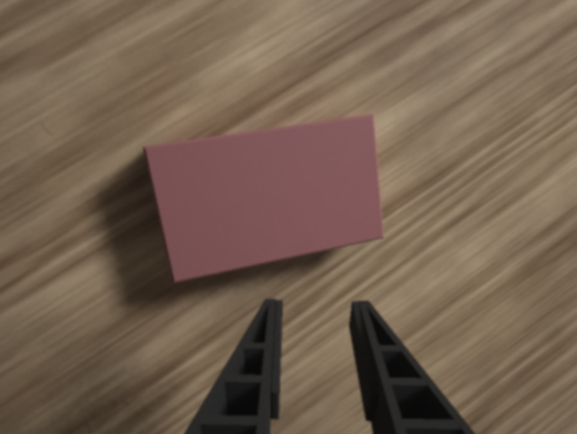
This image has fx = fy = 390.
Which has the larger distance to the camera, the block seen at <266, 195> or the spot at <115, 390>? The spot at <115, 390>.
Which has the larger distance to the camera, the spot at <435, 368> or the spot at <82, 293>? The spot at <435, 368>.
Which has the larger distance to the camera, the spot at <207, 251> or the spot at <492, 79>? The spot at <492, 79>.
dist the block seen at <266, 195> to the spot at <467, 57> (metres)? About 0.138 m.
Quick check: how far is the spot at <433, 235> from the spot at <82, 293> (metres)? About 0.187 m.
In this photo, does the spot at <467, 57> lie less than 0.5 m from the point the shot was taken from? Yep.
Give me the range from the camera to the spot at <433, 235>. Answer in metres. About 0.226 m.
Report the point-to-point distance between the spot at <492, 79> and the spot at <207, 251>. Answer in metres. About 0.180 m.
